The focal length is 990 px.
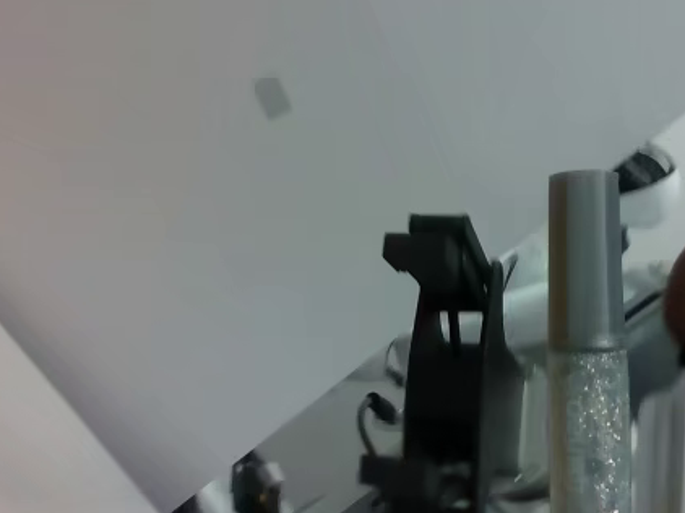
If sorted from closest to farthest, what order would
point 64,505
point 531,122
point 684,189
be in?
point 64,505
point 531,122
point 684,189

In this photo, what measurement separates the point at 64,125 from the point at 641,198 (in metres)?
1.490

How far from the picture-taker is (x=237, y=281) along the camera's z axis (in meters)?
0.767

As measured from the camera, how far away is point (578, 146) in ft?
2.427

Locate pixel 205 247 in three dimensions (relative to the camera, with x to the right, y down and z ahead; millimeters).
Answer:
(-106, -7, 762)

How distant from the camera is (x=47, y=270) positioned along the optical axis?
30.23 inches

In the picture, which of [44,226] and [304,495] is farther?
[304,495]

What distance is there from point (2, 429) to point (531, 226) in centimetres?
40.4

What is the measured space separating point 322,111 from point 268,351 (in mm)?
193

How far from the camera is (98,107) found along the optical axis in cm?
74.1

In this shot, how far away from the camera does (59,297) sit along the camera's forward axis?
2.533 feet

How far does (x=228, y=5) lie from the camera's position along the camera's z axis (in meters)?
0.723

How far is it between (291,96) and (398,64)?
8.3 centimetres

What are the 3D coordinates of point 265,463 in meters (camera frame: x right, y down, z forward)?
(-0.180, 0.484, 2.307)

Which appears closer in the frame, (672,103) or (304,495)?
(672,103)

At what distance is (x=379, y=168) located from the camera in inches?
29.37

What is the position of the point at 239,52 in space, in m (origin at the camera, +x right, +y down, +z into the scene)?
(-0.076, -0.150, 0.730)

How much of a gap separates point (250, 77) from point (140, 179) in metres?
0.115

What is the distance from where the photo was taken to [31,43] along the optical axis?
2.403 feet

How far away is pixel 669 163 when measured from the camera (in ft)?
6.568

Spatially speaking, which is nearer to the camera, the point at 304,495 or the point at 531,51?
the point at 531,51

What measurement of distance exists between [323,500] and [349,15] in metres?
1.749

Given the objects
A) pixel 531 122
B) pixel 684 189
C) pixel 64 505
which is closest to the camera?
pixel 64 505
